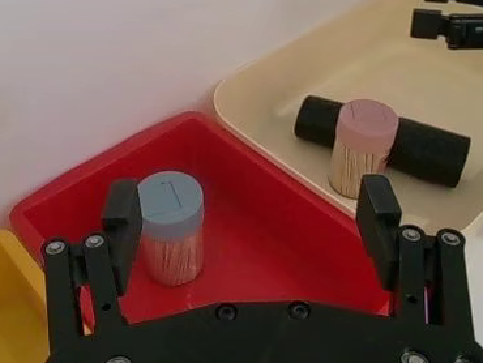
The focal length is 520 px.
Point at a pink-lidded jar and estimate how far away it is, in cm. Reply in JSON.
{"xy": [360, 144], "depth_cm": 45.5}
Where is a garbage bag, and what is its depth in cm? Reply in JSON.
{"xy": [428, 152], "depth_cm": 48.9}
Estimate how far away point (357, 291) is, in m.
0.38
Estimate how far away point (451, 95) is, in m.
0.62
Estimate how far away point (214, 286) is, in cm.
40.4
